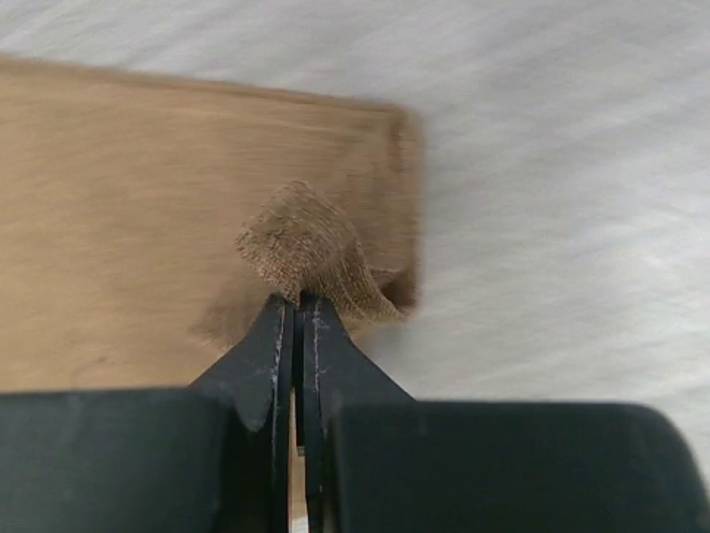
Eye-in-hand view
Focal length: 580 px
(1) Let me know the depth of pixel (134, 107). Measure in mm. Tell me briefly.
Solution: 228 mm from the camera.
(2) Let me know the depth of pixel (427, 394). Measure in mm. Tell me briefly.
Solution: 215 mm from the camera.
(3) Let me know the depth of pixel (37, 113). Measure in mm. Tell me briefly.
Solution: 240 mm from the camera.
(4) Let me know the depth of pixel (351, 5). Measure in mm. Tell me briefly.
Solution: 205 mm from the camera.
